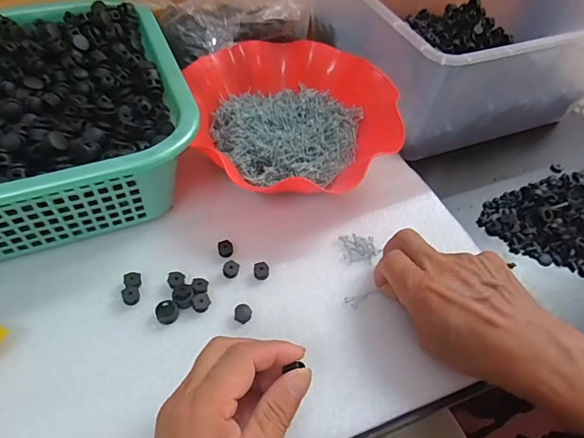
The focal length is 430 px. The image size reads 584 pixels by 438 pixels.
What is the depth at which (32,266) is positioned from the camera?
357mm

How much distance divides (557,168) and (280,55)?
13.29 inches

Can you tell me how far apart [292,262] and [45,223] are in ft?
0.667

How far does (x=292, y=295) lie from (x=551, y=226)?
0.262 m

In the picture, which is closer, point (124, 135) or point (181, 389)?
point (181, 389)

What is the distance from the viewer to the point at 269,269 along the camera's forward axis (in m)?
0.370

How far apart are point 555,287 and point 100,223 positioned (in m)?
0.403

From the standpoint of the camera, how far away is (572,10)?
1.783 feet

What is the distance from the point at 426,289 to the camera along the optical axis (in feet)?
0.978

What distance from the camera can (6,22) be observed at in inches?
16.94

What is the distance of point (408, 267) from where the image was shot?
12.50 inches

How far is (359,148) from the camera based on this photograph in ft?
1.462

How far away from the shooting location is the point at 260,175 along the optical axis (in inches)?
16.22

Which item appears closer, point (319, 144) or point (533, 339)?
point (533, 339)

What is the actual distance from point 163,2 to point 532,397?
0.485m

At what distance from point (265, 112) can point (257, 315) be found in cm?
22.3

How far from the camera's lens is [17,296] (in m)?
0.340

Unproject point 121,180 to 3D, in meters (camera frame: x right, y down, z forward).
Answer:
(-0.130, -0.029, 0.325)

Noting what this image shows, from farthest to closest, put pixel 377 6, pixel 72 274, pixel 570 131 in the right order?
pixel 570 131, pixel 377 6, pixel 72 274

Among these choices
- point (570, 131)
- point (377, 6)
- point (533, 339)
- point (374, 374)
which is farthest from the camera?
point (570, 131)

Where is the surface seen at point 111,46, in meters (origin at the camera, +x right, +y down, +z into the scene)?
(-0.184, -0.175, 0.430)

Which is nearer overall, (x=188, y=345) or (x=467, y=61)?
(x=188, y=345)

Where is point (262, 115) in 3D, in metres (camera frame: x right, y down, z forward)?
(-0.032, -0.110, 0.452)
